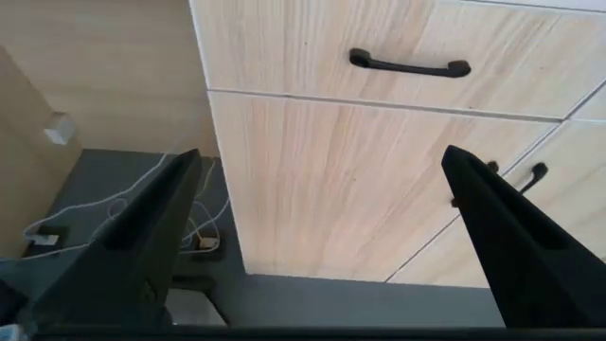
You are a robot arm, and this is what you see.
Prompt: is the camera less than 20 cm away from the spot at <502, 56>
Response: no

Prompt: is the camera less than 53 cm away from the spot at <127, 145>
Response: no

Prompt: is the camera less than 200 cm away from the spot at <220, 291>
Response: yes

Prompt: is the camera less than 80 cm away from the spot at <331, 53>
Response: yes

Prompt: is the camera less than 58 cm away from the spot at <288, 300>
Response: no

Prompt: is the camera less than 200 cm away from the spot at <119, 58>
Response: yes

